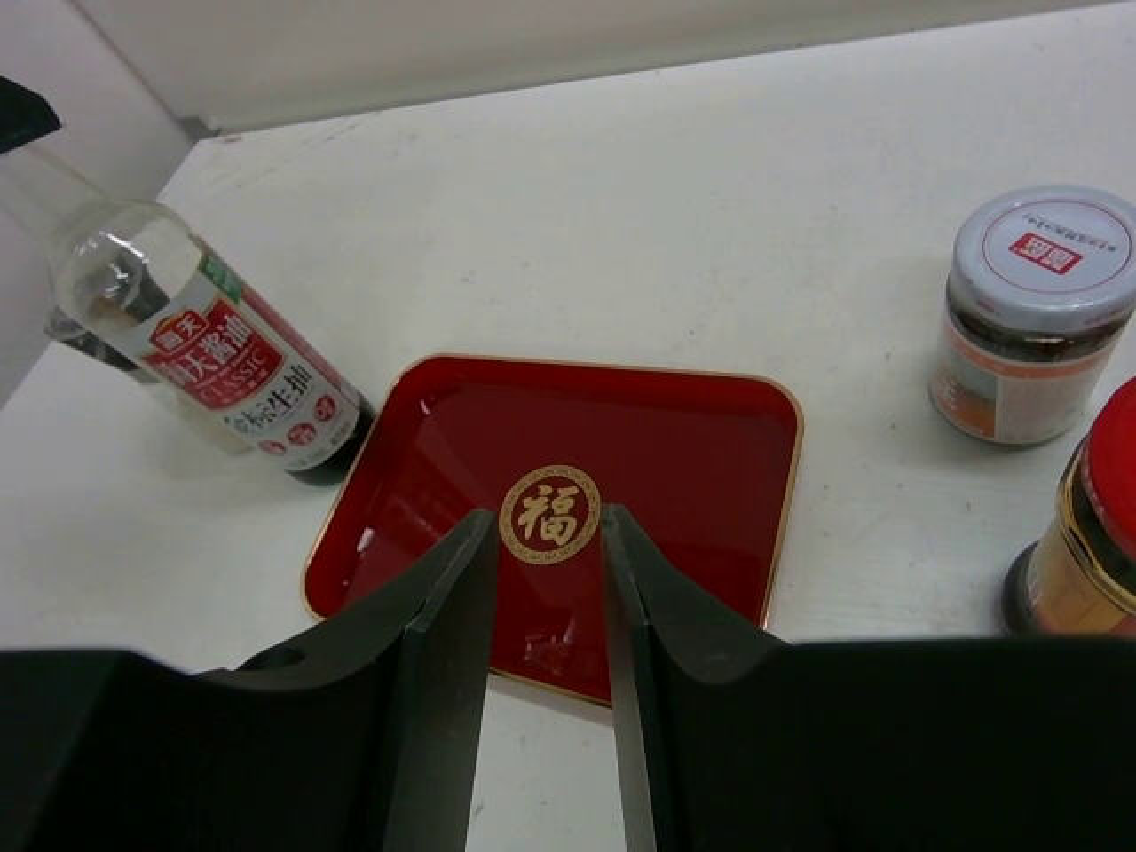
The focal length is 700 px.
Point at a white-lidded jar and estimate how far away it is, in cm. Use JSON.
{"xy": [1042, 270], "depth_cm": 23.8}
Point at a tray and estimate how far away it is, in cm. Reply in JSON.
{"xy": [535, 442], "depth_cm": 38.4}
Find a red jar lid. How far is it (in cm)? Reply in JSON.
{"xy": [1103, 453], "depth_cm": 16.4}
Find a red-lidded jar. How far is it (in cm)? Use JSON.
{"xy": [1071, 584], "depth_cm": 19.5}
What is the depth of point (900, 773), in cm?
3.0
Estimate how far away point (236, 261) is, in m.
0.59
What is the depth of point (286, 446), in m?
0.38
